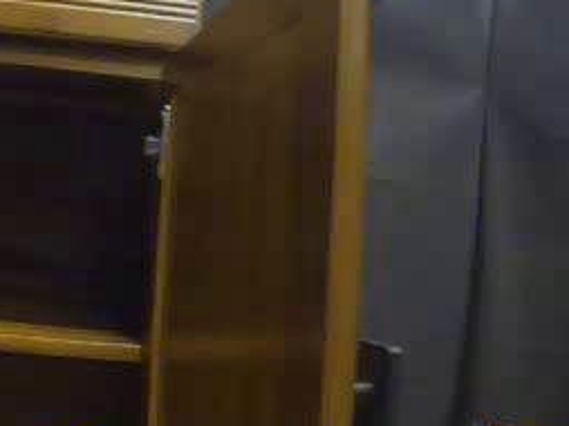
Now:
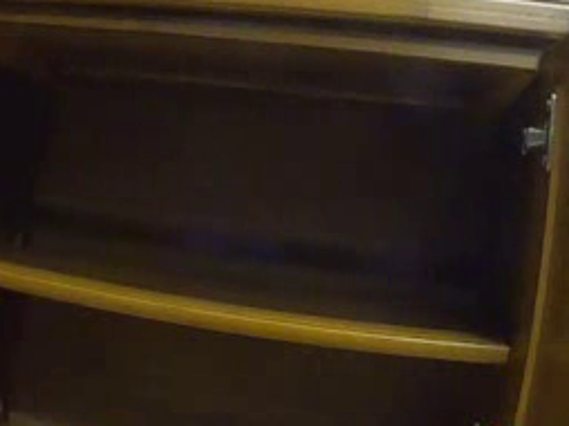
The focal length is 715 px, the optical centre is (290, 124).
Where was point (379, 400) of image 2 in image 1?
[59, 398]
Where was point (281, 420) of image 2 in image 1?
out of view
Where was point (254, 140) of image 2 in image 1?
out of view
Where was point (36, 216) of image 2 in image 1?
out of view
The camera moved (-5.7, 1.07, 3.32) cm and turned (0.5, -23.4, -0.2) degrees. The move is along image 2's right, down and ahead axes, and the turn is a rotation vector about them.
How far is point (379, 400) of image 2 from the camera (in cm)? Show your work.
In image 1: (59, 398)
Lens distortion: too large to triangulate
Estimated depth ~ 82.0 cm
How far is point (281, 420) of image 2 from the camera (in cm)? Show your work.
In image 1: out of view, so can't triangulate
Estimated depth ~ 82.0 cm
